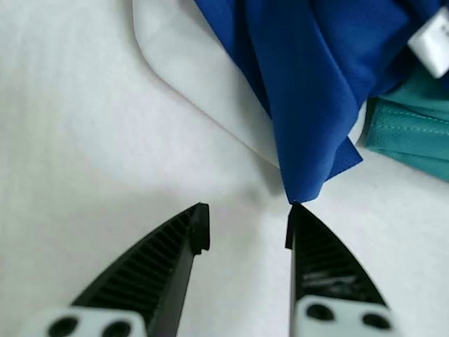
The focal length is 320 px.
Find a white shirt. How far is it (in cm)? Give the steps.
Position in the image: (189, 63)
Endpoints: (186, 96), (234, 64)
Apparent size = √((234 − 186)² + (96 − 64)²) = 58 px
True size ≈ 2.8 cm
Distance = focal length × true size / apparent size = 320 × 2.8 / 58 = 15.4 cm
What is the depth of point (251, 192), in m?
0.14
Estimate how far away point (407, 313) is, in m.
0.14
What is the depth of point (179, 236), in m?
0.11
